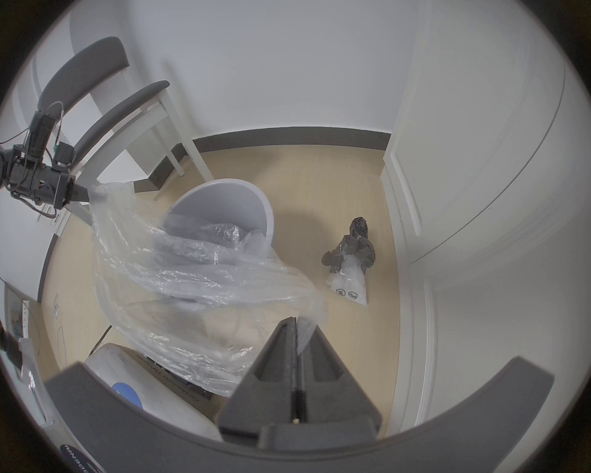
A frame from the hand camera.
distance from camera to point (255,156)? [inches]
27.3 in
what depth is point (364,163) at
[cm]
61.2 cm
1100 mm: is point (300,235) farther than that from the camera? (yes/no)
no
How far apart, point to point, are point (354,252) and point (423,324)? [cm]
20.0 cm
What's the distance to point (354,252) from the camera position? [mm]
301 mm
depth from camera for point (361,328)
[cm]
34.2 cm
